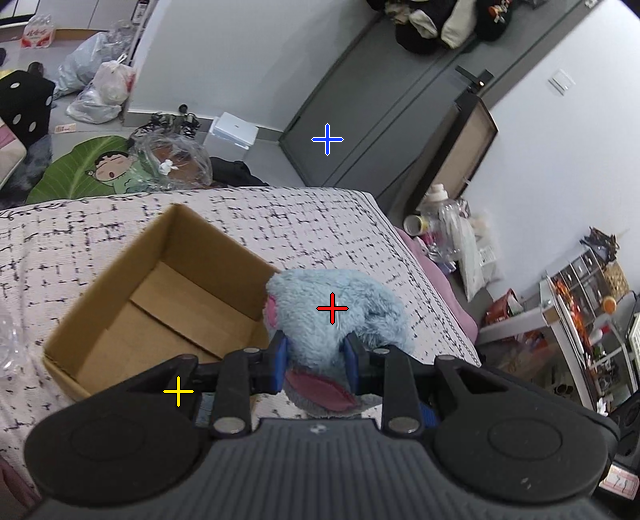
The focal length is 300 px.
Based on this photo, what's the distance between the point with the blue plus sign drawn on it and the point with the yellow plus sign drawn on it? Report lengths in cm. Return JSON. {"value_cm": 149.9}
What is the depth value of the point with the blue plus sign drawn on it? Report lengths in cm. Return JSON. {"value_cm": 140.4}
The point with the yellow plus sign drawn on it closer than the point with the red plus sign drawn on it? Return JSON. {"value": true}
